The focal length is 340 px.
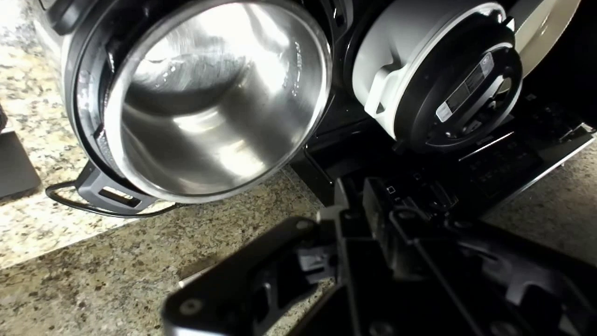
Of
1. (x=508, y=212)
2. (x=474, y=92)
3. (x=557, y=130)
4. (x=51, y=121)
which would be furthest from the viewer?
(x=557, y=130)

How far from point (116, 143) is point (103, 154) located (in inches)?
1.13

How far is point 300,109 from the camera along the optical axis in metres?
0.365

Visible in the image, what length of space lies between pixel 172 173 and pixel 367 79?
0.330 metres

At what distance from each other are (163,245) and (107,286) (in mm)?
100

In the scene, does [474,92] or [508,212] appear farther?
[508,212]

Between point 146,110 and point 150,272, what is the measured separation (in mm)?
301

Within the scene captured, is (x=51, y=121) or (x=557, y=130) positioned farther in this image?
(x=557, y=130)

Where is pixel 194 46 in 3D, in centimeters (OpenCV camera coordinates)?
(-11.3, -12.9, 36.3)

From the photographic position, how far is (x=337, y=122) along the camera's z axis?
67.0 centimetres

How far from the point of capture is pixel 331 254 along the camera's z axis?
0.101 meters

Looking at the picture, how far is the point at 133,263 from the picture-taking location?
552 millimetres

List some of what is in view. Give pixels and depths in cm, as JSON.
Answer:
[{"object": "black lid", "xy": [434, 84], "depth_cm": 45.9}]

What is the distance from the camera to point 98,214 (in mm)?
544

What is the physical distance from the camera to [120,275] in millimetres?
536

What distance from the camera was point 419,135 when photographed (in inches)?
20.23

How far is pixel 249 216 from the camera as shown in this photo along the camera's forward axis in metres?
0.658

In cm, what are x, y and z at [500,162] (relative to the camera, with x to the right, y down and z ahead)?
(43.0, -1.3, 73.6)
